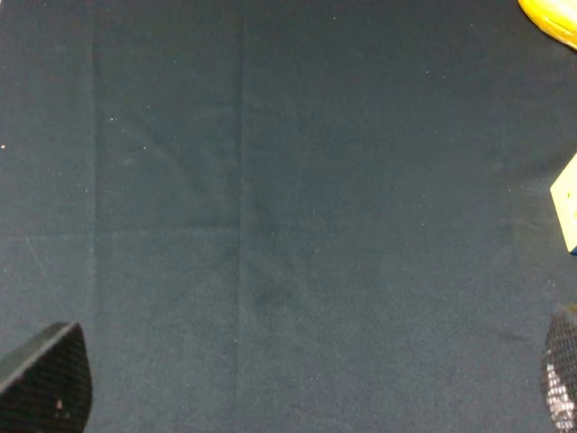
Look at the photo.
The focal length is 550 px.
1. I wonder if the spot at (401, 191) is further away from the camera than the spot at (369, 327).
yes
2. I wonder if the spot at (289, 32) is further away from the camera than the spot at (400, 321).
yes
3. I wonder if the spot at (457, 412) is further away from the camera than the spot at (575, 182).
no
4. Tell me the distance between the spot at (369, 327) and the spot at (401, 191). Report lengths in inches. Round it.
4 inches
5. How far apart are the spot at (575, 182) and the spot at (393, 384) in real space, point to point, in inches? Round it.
8 inches
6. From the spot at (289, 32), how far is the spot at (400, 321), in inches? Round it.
11 inches
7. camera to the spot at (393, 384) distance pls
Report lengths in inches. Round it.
13 inches
